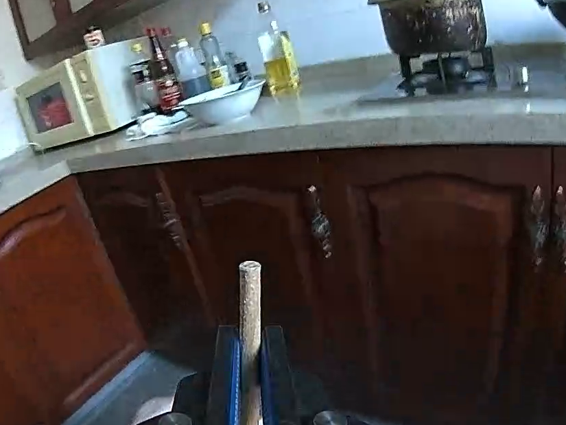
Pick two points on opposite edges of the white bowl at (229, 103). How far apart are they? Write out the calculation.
Actual size ~ 15.5 cm
Opposite edges: (190, 114), (260, 94)
Apparent size = sqrt((260 - 190)**2 + (114 - 94)**2) = 73 px
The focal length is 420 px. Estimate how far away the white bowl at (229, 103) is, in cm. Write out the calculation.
Depth = focal length * actual size / apparent size = 420 * 15.5 / 73 = 89.2 cm
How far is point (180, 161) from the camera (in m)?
0.913
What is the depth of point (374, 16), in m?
1.015
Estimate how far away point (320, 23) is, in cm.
111.6
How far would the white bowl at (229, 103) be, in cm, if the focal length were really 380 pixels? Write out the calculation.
Depth = focal length * actual size / apparent size = 380 * 15.5 / 73 = 80.7 cm
